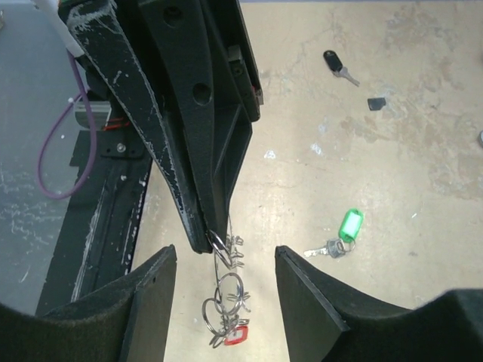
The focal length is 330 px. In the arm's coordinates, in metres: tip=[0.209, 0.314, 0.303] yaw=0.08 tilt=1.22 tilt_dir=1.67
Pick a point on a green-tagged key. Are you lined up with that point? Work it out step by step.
Green-tagged key: pixel (354, 218)
Going straight down, the gripper lands at: (243, 295)
Error right in the image ≈ 0.151 m
Error up in the image ≈ 0.098 m
Image right, in the arm's axes = (cos(yaw), sin(yaw)) = (cos(0.08), sin(0.08)) = (0.997, 0.080)
Image up, in the arm's axes = (-sin(yaw), cos(yaw)) = (-0.080, 0.997)
Move = error right × image right + error up × image up = 0.151 × (0.997, 0.080) + 0.098 × (-0.080, 0.997) = (0.143, 0.110) m
New position = tip + move = (0.209, 0.314) + (0.143, 0.110) = (0.352, 0.424) m
Length of the move = √(0.143² + 0.110²) = 0.180 m
Lined up (within 0.02 m)? 0.180 ≥ 0.02, so no
